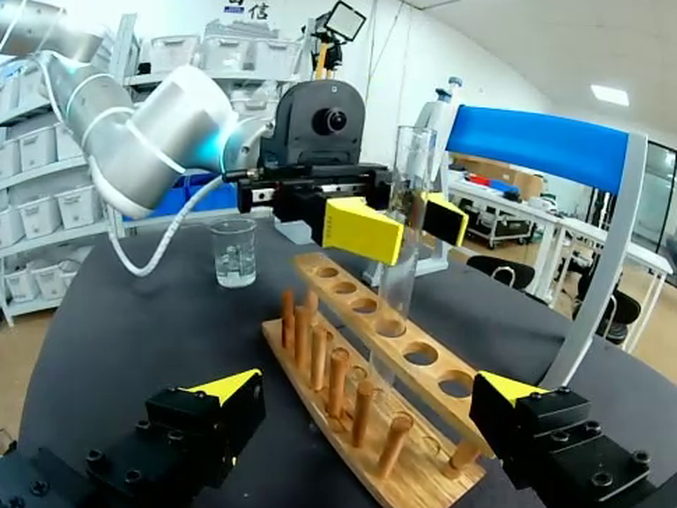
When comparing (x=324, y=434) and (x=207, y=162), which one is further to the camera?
(x=207, y=162)

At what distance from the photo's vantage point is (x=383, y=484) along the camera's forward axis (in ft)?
0.457

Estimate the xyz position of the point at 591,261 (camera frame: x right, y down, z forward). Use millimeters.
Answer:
(2755, 38, 2355)

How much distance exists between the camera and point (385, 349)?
16.6cm

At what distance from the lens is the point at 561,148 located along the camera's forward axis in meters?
0.214

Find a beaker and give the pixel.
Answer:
(235, 254)

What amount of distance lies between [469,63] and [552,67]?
4.283ft

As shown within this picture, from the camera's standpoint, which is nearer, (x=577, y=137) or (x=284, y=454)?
(x=284, y=454)

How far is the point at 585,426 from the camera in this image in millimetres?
55

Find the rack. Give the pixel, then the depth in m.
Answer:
[378, 464], 0.142 m

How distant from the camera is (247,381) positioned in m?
0.094

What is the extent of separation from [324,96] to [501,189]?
2057 millimetres

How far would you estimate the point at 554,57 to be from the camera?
7.627 feet

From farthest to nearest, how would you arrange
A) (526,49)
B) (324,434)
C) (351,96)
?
(526,49)
(351,96)
(324,434)

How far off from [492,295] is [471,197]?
1609 millimetres

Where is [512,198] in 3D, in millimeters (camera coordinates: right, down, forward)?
(1148, -387, 1693)

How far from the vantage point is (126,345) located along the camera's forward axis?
0.254 meters

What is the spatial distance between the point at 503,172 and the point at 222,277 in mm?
3181

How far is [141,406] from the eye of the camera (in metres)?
0.187
